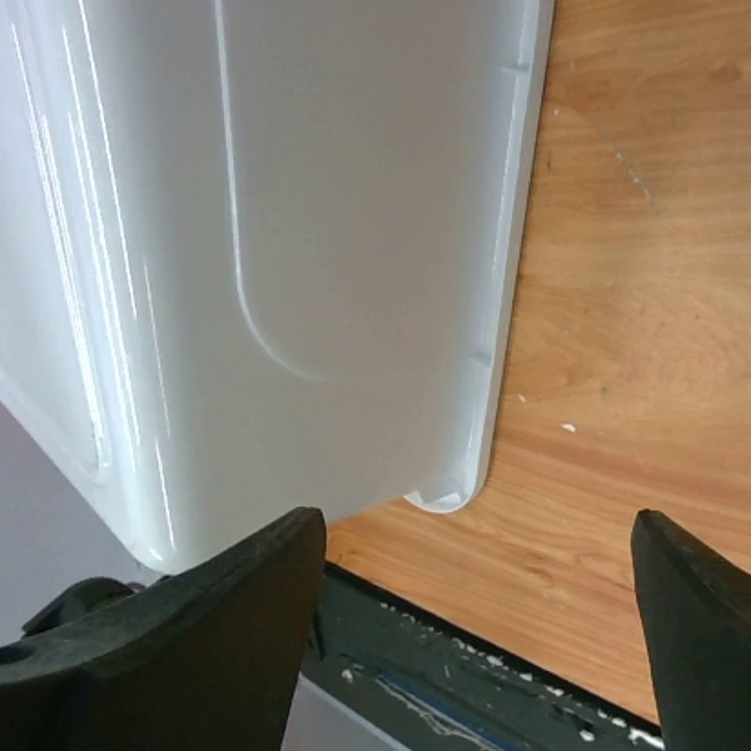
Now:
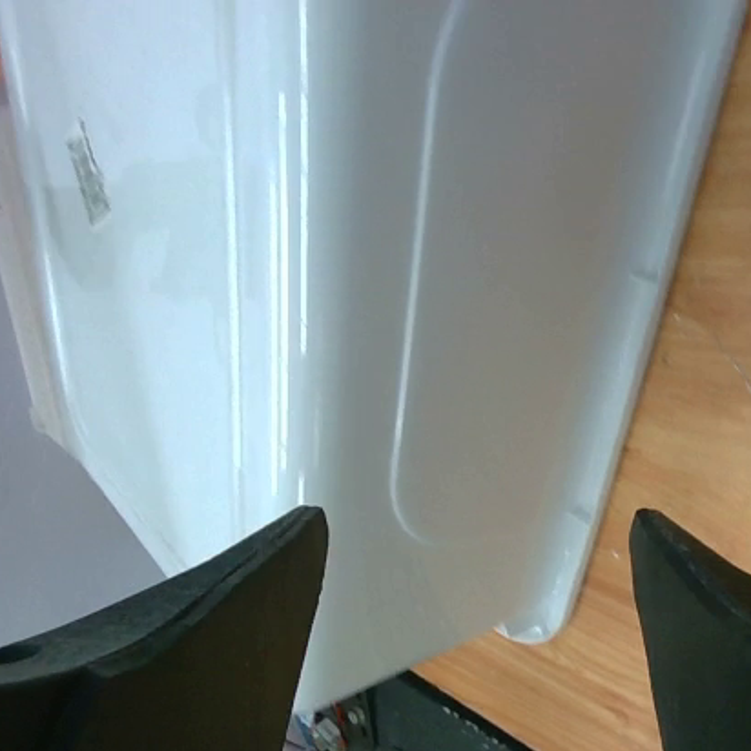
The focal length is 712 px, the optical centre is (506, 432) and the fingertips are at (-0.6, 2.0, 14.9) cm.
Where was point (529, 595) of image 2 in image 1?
[441, 458]
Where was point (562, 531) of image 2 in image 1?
[467, 381]
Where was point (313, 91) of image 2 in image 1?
out of view
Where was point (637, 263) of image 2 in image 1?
[508, 53]
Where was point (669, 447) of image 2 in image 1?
[563, 265]
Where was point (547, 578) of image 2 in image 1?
[458, 437]
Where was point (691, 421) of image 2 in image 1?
[581, 230]
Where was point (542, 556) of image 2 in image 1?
[450, 414]
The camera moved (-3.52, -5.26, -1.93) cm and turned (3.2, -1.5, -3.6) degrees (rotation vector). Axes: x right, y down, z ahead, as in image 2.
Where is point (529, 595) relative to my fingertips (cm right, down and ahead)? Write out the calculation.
Match in image 1: (441, 458)
Lens distortion: small
Corrected for the turn = (441, 458) rotated by (-3.2, 1.5, 3.6) degrees = (457, 494)
Disparity in y = 494 - 595 = -101 px
Pixels from centre = 494 - 432 = 62 px
Depth = (focal length × move down - pixels from centre × move ahead) / disparity = (712 × (-5.26) - 62 × (-1.93)) / (-101) = (-3745.12 - (-119.66)) / (-101) = -3625.46 / (-101) = 35.9 cm
Right of the camera = (x - centre x) × depth / focal length = (529 - 506) × 35.9 / 712 = 1.2 cm
Down from the camera = (y - centre y) × depth / focal length = (595 - 432) × 35.9 / 712 = 8.2 cm
Offset = (right, down, depth) - fingertips = (1.2, 8.2, 35.9) - (-0.6, 2.0, 14.9) = (1.8, 6.2, 21.0) cm
Between the fingers? no
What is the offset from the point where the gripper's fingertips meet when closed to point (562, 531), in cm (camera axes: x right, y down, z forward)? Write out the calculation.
Match in image 1: (467, 381)
Lens distortion: small
Corrected for the turn = (467, 381) rotated by (-3.2, 1.5, 3.6) degrees = (488, 419)
Disparity in y = 419 - 531 = -112 px
Pixels from centre = 419 - 432 = -13 px
Depth = (focal length × move down - pixels from centre × move ahead) / disparity = (712 × (-5.26) - (-13) × (-1.93)) / (-112) = (-3745.12 - 25.09) / (-112) = -3770.21 / (-112) = 33.7 cm
Right of the camera = (x - centre x) × depth / focal length = (562 - 506) × 33.7 / 712 = 2.7 cm
Down from the camera = (y - centre y) × depth / focal length = (531 - 432) × 33.7 / 712 = 4.7 cm
Offset = (right, down, depth) - fingertips = (2.7, 4.7, 33.7) - (-0.6, 2.0, 14.9) = (3.3, 2.7, 18.8) cm
Between the fingers? no
